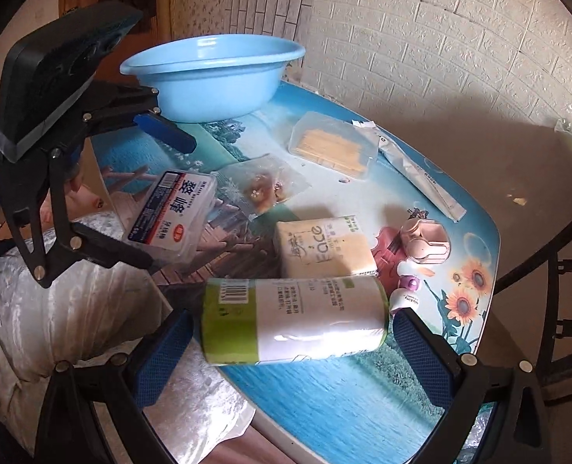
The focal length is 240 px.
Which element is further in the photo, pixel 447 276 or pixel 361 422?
pixel 447 276

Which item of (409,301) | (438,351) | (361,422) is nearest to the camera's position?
(438,351)

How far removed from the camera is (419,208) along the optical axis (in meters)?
0.228

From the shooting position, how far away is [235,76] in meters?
0.207

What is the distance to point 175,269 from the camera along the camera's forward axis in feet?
0.512

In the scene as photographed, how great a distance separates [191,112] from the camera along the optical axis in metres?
0.239

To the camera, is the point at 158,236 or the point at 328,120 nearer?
the point at 158,236

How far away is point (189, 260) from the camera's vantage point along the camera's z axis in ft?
0.529

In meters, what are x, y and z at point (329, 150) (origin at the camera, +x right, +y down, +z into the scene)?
(0.046, -0.087, 0.240)

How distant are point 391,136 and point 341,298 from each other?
301 millimetres

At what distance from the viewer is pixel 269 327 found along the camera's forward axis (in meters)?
0.099

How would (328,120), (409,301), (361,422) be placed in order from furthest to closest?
(328,120) → (409,301) → (361,422)

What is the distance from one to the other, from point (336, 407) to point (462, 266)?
0.181 meters

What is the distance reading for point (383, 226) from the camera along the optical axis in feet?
0.670

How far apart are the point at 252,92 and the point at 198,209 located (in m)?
0.174

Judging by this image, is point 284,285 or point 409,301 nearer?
point 284,285

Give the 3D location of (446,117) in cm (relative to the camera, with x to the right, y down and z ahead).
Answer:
(45.9, -33.7, 51.1)

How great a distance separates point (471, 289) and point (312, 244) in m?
0.170

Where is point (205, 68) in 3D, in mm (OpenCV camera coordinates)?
(-80, -160, 182)

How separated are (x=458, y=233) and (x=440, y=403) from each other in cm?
22.0

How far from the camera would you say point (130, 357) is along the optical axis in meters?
0.064

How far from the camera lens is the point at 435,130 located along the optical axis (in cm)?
56.5

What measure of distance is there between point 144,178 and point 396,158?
280 mm
